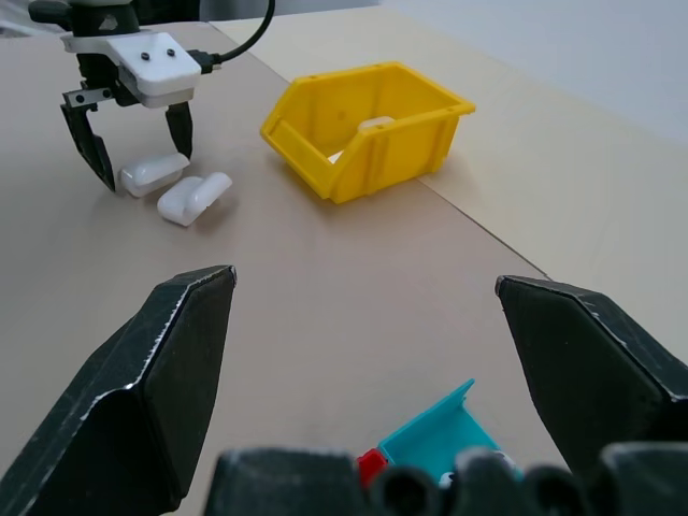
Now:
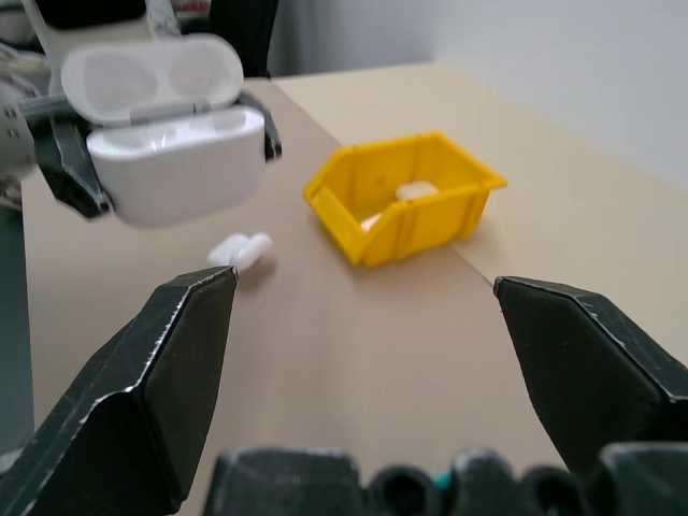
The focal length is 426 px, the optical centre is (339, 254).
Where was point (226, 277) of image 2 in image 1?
on the gripper
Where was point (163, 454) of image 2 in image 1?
on the gripper
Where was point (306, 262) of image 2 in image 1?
[270, 203]
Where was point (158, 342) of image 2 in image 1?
on the gripper
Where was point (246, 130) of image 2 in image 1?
moved
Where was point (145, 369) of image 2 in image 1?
on the gripper
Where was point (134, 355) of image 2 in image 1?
on the gripper
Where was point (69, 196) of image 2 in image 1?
moved
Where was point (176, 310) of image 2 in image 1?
on the gripper
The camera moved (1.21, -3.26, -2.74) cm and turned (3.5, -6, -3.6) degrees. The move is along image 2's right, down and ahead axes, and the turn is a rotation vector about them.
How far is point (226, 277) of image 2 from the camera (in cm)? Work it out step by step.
Same point in image 1: it moves with the camera, so can't triangulate
Depth by eye ≈ 9.5 cm
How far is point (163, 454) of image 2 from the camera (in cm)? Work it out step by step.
Same point in image 1: it moves with the camera, so can't triangulate
Depth by eye ≈ 6.0 cm
